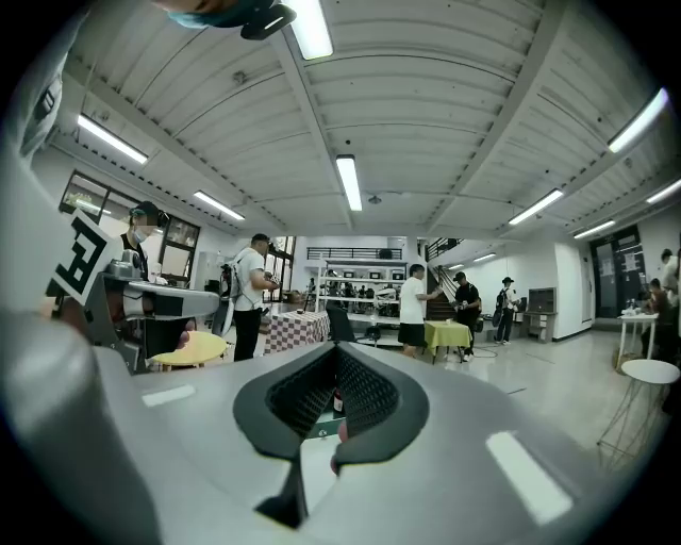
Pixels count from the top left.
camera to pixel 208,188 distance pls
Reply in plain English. The depth at pixel 208,188 is 3.10 meters.
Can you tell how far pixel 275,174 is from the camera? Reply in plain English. Pixel 275,174 appears at a camera distance of 2.75 meters.
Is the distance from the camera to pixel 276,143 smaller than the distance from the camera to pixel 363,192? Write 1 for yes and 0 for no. 1
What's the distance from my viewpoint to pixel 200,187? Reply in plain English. The picture puts pixel 200,187 at a depth of 3.03 meters.
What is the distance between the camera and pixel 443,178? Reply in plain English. From the viewpoint of this photo, pixel 443,178 is 2.42 meters away.
